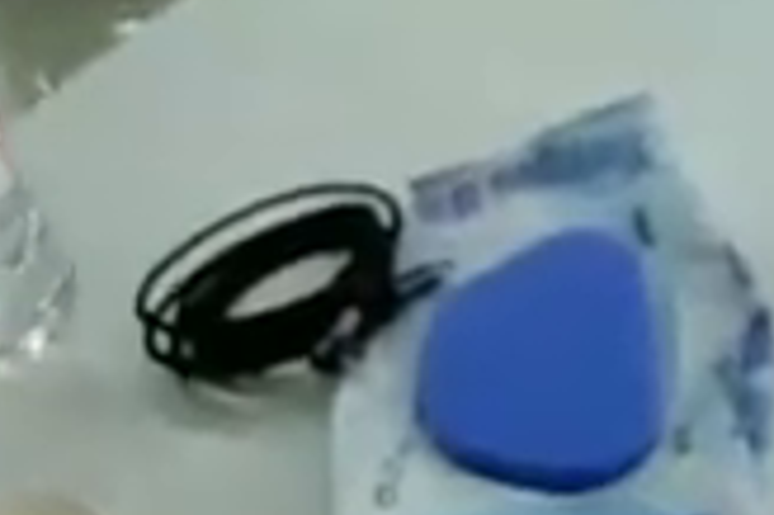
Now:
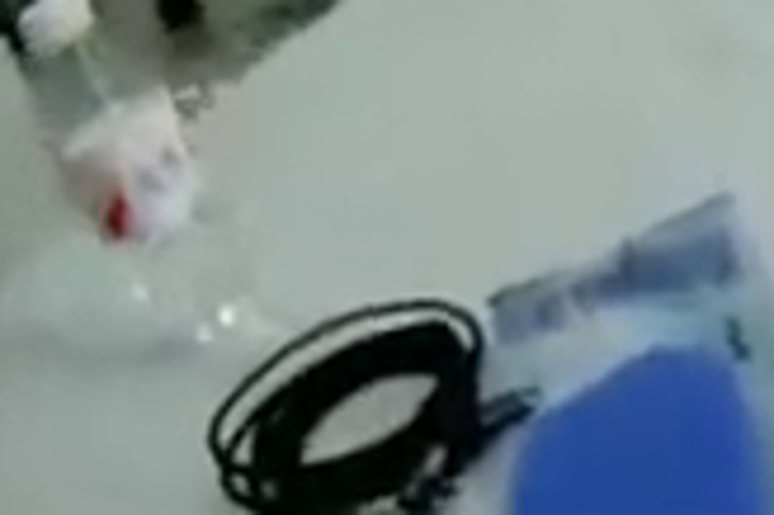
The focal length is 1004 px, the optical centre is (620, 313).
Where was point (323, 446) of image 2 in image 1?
[243, 308]
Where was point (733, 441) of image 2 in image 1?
[633, 315]
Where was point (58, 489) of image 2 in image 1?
out of view
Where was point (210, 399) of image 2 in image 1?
[137, 271]
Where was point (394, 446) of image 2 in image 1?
[309, 307]
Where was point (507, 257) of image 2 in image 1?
[429, 148]
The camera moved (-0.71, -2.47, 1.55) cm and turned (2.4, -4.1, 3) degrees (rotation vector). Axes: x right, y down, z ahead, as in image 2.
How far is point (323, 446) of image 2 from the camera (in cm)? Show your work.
In image 1: (243, 308)
Lens distortion: too large to triangulate
Depth: about 35.7 cm
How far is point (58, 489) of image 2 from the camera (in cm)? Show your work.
In image 1: out of view, so can't triangulate
Depth: about 38.6 cm
